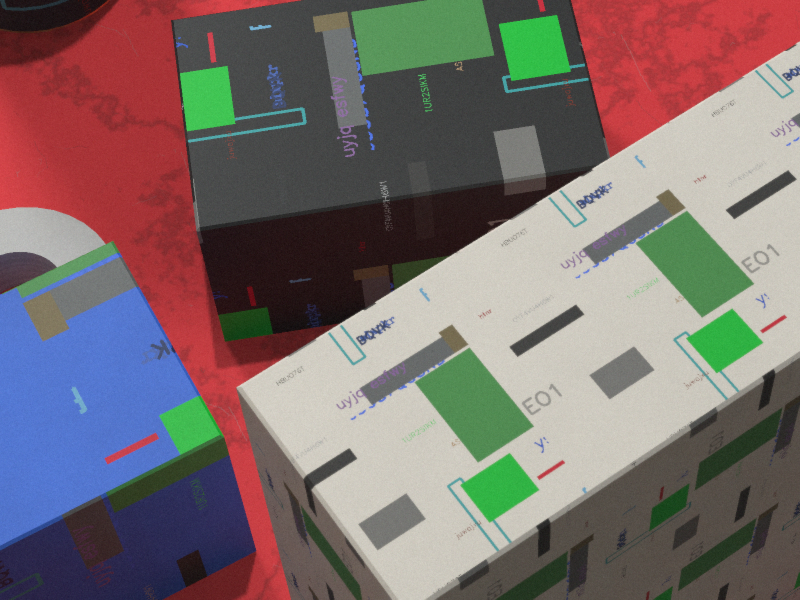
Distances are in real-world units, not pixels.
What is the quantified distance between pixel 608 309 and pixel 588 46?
0.957 feet

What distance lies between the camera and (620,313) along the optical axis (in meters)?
0.40

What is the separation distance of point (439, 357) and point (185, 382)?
15.3 centimetres

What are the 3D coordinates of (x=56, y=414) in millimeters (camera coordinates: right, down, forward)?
(-90, 30, 537)

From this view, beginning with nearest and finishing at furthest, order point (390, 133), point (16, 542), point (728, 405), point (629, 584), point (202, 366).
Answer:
point (728, 405) < point (629, 584) < point (16, 542) < point (390, 133) < point (202, 366)

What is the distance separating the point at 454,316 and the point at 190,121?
21.0cm

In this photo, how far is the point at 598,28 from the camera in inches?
27.02

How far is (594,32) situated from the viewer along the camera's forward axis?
26.99 inches

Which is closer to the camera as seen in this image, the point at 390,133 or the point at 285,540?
the point at 285,540

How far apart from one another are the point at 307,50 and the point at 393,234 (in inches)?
2.43

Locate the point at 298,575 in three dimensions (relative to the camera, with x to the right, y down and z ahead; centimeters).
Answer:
(-2.3, 6.2, 46.3)

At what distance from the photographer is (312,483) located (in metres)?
0.39

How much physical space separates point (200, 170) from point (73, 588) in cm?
12.4

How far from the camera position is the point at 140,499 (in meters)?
0.54

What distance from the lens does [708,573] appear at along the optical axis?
18.53 inches

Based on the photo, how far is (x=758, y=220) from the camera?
16.28 inches

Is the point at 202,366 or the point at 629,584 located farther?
the point at 202,366

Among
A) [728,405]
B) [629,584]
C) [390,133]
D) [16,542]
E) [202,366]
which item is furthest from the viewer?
[202,366]

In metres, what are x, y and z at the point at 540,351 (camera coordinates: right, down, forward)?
(0.028, 0.010, 0.401)

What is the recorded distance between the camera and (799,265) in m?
0.41

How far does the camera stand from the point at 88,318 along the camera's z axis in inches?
21.70
